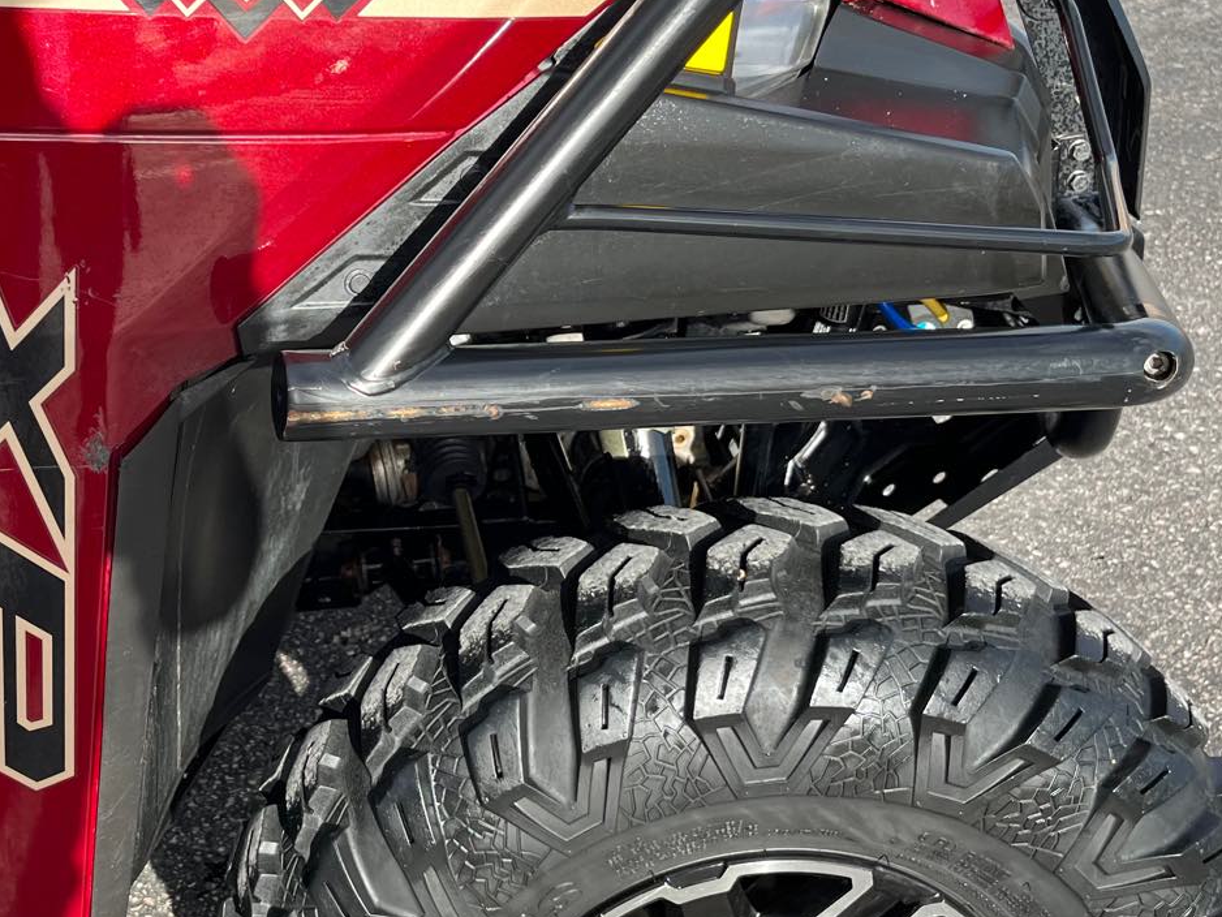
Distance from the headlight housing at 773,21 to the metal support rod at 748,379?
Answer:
approx. 0.25 m
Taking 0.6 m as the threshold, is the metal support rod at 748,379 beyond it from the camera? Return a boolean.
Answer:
true
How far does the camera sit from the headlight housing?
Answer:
approx. 1.62 m
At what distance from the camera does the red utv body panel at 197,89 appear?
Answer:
approx. 1.49 m
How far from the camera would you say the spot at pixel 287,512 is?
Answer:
approx. 1.74 m
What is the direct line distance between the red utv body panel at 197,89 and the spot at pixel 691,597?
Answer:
approx. 0.44 m
